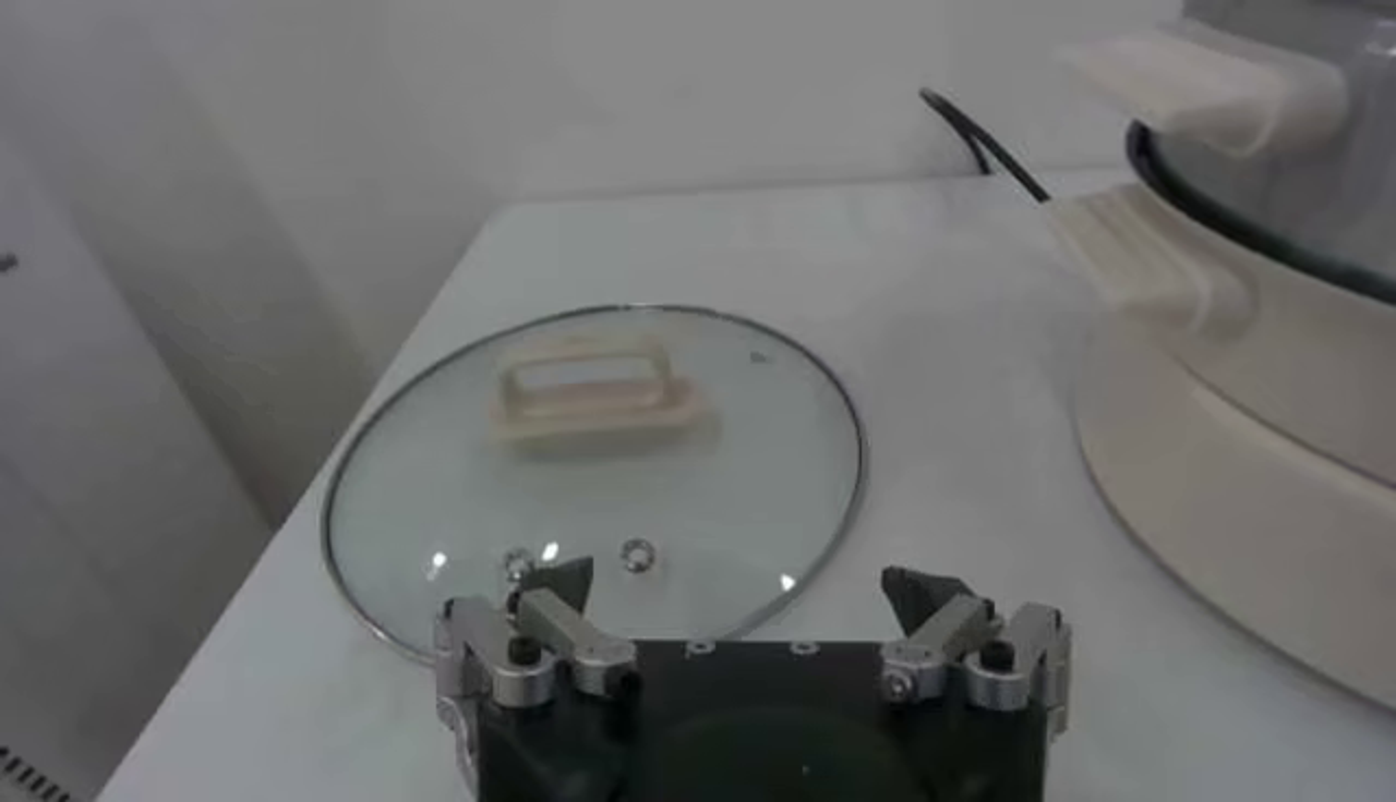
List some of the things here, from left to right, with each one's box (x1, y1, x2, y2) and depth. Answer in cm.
1. glass pot lid: [323, 305, 866, 660]; 36.4 cm
2. black power cord: [920, 89, 1051, 203]; 62.8 cm
3. cream electric cooker: [1047, 0, 1396, 706]; 24.9 cm

